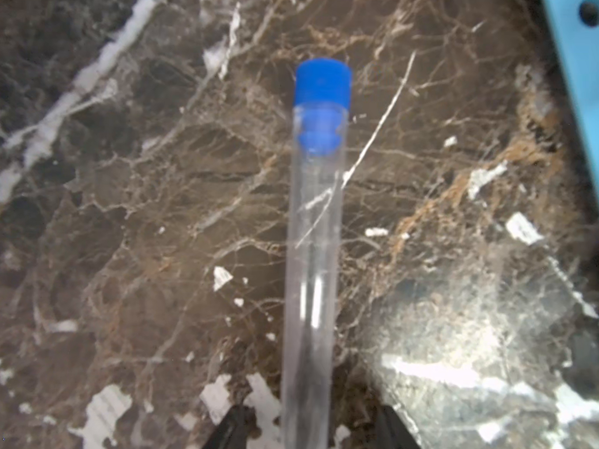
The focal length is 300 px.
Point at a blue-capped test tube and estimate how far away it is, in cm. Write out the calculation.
Location: (322, 98)
Opposite edges: (285, 287), (336, 290)
Apparent size = √((336 − 285)² + (290 − 287)²) = 51 px
Physical size ≈ 1.5 cm
Distance = focal length × physical size ÷ apparent size = 300 × 1.5 ÷ 51 = 8.8 cm
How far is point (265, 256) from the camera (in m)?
0.094
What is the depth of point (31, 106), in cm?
9.3
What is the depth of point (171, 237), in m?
0.094
